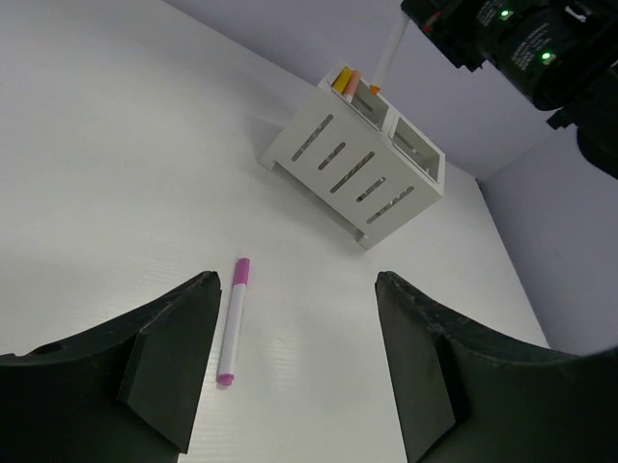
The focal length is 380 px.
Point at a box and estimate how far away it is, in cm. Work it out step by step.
Location: (338, 169)
Endpoints: (301, 110), (423, 210)
Span in pixels = √((423 − 301)² + (210 − 110)²) = 158 px
Physical span ≈ 18.4 cm
Distance from the camera = focal length × physical span ÷ span in pixels = 380 × 18.4 ÷ 158 = 44.3 cm
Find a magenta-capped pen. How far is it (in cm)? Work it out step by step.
Location: (233, 319)
Endpoints: (223, 386), (242, 258)
Span in pixels = √((242 − 223)² + (386 − 258)²) = 129 px
Physical span ≈ 12.2 cm
Distance from the camera = focal length × physical span ÷ span in pixels = 380 × 12.2 ÷ 129 = 35.9 cm
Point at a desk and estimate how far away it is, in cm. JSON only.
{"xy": [98, 145], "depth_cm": 35.3}
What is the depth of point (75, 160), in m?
0.332
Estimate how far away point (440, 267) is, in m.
0.605
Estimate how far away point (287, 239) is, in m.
0.437
